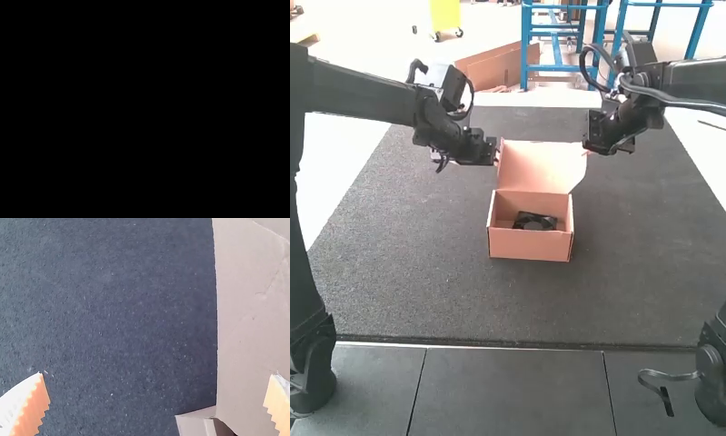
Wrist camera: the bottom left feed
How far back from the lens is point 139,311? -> 10.7 inches.
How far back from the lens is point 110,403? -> 9.7 inches.
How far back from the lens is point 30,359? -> 9.7 inches.
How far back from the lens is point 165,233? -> 11.9 inches.
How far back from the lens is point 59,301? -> 10.5 inches.
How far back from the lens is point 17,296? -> 10.3 inches.
